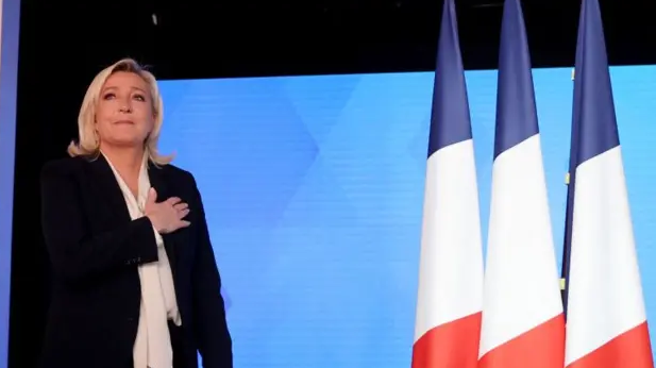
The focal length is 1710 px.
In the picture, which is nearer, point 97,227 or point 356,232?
point 97,227

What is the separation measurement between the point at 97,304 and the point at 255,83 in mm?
2715

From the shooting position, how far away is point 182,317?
4335mm

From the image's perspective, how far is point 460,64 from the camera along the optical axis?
500 cm

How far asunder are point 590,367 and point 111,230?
49.8 inches

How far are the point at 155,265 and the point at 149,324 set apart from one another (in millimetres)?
168

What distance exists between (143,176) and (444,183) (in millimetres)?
847

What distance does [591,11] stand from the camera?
479 centimetres

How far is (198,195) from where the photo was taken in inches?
186

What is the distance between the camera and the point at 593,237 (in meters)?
4.41

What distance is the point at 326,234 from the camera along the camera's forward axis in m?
6.61

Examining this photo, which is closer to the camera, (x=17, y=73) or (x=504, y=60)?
(x=504, y=60)

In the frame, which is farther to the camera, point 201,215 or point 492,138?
point 492,138

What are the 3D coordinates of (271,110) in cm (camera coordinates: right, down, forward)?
(-22, -29, 678)

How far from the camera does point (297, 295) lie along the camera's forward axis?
259 inches

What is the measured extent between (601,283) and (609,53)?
2.15 m

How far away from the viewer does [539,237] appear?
449cm

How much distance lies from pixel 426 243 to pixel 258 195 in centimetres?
205

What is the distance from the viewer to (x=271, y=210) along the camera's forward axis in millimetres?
6699

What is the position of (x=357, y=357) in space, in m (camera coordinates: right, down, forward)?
(0.11, 0.66, 6.48)

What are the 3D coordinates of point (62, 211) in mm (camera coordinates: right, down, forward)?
(-653, 67, 4206)
